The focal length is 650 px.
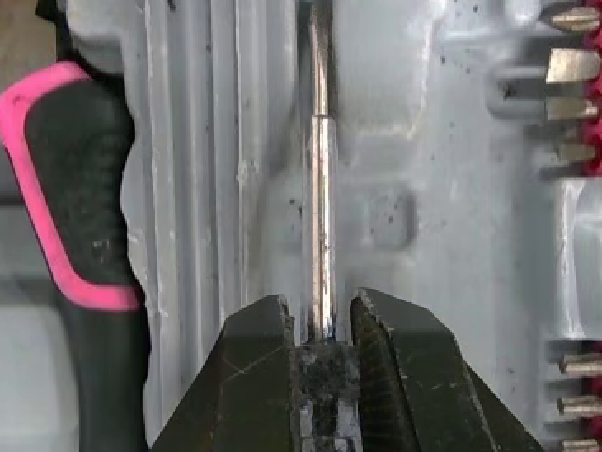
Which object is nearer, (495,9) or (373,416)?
(373,416)

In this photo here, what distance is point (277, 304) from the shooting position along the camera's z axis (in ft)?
0.308

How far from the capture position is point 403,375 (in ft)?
0.235

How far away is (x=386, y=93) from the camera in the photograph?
12.0 centimetres

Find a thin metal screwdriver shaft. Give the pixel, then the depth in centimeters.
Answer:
[319, 169], 11.6 centimeters

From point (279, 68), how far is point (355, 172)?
0.024m

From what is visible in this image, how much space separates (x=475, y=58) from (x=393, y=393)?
7.6 cm

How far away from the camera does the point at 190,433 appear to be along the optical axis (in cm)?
6.6

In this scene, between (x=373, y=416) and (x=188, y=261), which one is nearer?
(x=373, y=416)

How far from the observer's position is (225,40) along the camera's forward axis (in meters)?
0.121

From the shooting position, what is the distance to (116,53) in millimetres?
117

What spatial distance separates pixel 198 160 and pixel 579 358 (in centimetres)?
7.9

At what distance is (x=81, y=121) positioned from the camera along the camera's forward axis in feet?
0.369

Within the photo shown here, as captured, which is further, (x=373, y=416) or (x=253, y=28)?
(x=253, y=28)

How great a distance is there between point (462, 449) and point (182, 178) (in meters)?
0.076

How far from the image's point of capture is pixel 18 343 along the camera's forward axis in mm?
121

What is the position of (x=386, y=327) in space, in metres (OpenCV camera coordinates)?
(0.011, 0.013, 0.081)

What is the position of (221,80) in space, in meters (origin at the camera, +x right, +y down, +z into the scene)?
(-0.015, -0.027, 0.121)
